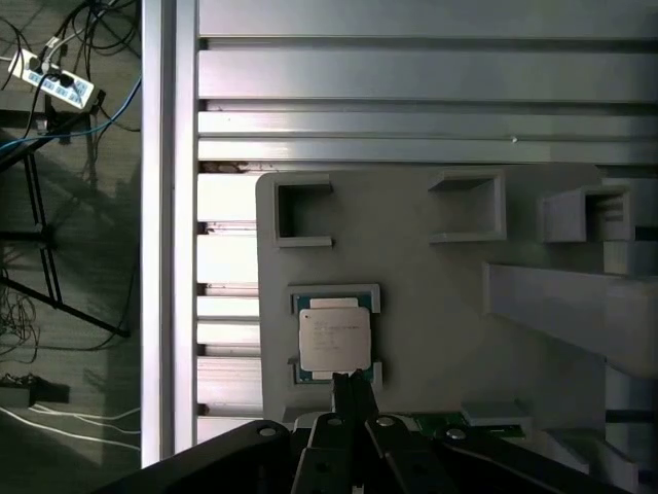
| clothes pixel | Clothes not visible. |
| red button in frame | No. |
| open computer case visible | No. |
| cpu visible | Yes. |
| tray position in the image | <442, 320> |
